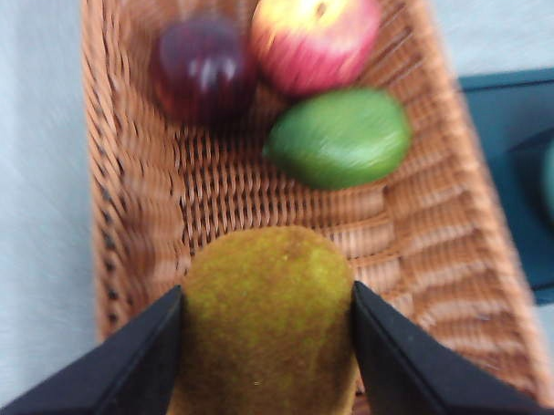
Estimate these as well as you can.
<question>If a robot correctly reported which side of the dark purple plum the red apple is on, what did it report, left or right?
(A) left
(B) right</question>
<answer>B</answer>
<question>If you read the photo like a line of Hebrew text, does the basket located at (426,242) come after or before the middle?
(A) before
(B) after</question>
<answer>A</answer>
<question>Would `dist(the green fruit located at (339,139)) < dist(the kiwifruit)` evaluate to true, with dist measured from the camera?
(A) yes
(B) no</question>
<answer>B</answer>
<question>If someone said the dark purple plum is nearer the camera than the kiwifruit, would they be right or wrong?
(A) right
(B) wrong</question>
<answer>B</answer>
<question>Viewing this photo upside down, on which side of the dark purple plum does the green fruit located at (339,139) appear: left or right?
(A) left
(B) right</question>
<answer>A</answer>
